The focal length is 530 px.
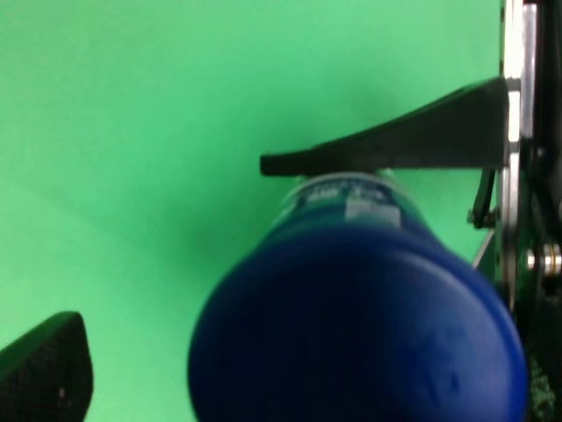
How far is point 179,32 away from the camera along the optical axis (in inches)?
15.01

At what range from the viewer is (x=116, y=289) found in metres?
0.341

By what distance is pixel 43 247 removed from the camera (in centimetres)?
32.4

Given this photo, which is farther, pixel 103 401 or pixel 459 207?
pixel 459 207

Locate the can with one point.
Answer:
[351,333]

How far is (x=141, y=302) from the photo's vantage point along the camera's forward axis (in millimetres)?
347

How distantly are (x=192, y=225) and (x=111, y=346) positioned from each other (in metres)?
0.093

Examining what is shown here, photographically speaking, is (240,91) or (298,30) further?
(298,30)

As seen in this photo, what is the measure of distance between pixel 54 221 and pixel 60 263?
0.084ft

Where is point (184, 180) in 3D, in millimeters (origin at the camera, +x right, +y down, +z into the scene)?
(-70, -23, 370)

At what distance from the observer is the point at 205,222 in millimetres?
374

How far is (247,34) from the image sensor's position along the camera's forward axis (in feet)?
1.339

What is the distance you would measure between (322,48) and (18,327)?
304 mm

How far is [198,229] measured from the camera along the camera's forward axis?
37.1 centimetres

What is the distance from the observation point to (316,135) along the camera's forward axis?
16.87 inches

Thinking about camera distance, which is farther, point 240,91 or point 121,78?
point 240,91

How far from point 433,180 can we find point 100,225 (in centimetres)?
29.9

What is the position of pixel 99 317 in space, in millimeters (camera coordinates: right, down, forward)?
(-116, 64, 334)
